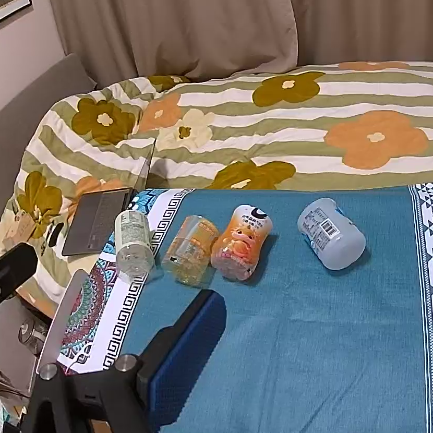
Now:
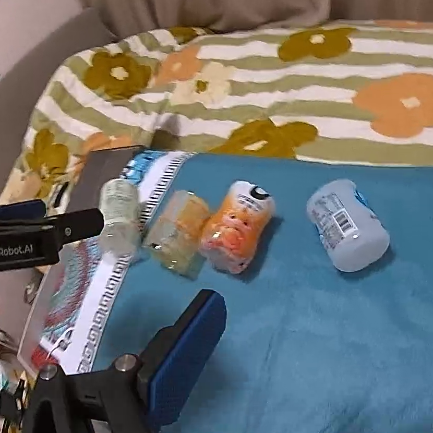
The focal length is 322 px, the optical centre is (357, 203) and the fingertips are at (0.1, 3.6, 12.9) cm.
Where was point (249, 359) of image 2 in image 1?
[261, 346]
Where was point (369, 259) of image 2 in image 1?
[351, 258]
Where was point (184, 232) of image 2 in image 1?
[199, 248]
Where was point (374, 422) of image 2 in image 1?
[368, 386]
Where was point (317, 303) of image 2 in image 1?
[312, 297]
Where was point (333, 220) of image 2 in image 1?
[321, 228]
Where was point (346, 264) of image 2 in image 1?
[333, 263]
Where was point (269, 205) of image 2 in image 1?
[267, 223]
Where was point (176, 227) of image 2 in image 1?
[192, 244]
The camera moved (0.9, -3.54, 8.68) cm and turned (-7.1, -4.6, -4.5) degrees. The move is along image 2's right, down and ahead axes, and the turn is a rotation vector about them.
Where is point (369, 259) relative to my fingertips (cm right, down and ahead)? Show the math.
Match in image 1: (351, 258)
Lens distortion: small
Corrected for the turn = (351, 258) rotated by (7.1, 4.6, 4.5) degrees = (374, 218)
Disparity in y = 218 - 259 = -41 px
Pixels from centre = 218 - 203 = 15 px
Depth = (focal length * move down - pixels from centre * move ahead) / disparity = (322 * (-3.54) - 15 * 8.68) / (-41) = (-1139.88 - 130.2) / (-41) = -1270.08 / (-41) = 31.0 cm
Right of the camera = (x - centre x) * depth / focal length = (369 - 357) * 31.0 / 322 = 1.2 cm
Down from the camera = (y - centre y) * depth / focal length = (259 - 203) * 31.0 / 322 = 5.4 cm
From the fingertips = (right, down, depth) - fingertips = (1.2, 5.4, 31.0) - (0.1, 3.6, 12.9) = (1.1, 1.8, 18.1) cm
Between the fingers? no
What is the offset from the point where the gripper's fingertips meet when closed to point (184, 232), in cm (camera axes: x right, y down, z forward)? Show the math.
Match in image 1: (199, 248)
Lens distortion: large, but it has little effect on this depth
Corrected for the turn = (199, 248) rotated by (7.1, 4.6, 4.5) degrees = (230, 196)
Disparity in x = 230 - 184 = 46 px
Pixels from centre = 230 - 357 = -127 px
Depth = (focal length * move right - pixels from centre * move ahead) / disparity = (322 * 0.9 - (-127) * 8.68) / 46 = (289.8 - (-1102.36)) / 46 = 1392.16 / 46 = 30.3 cm
Right of the camera ~ -18.2 cm
Down from the camera ~ 3.1 cm
From the fingertips = (right, down, depth) - fingertips = (-18.2, 3.1, 30.3) - (0.1, 3.6, 12.9) = (-18.3, -0.5, 17.4) cm
Between the fingers? no
